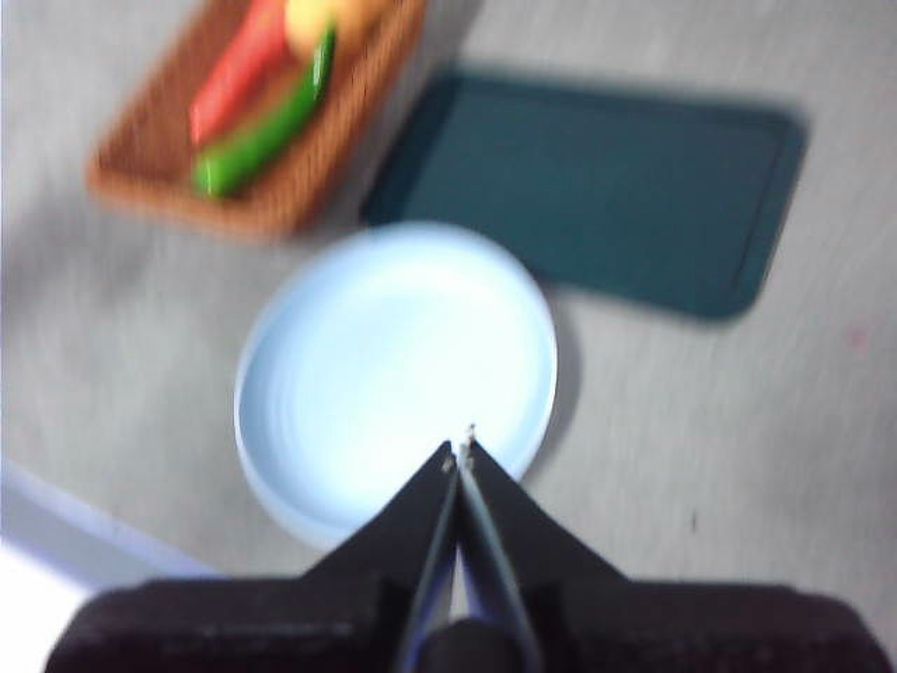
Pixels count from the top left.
1. How far does the hand need to go straight ahead to be even with the pepper @ (x=238, y=157) in inches? A rough figure will do.
15 inches.
2. The pepper @ (x=238, y=157), relative to the gripper: left side or right side?
Left.
3. In the wrist camera, up or down from the end effector centerline, how far is the pepper @ (x=238, y=157) in inches? A rough figure will do.
Up by 1 inch.
4. Tell me if the plate @ (x=412, y=337) is further right than the fingers. Answer yes or no.
No.
